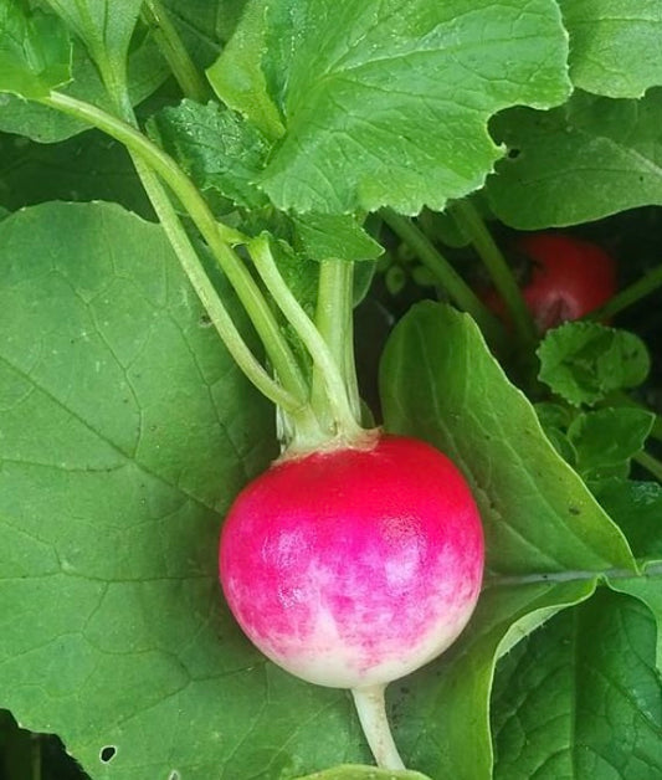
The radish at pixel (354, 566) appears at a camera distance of 30 centimetres.
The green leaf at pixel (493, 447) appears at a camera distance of 32 centimetres.
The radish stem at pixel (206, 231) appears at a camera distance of 30 centimetres.
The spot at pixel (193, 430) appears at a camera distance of 33 centimetres.
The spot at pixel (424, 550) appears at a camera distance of 30 centimetres.
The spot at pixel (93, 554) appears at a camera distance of 32 centimetres.
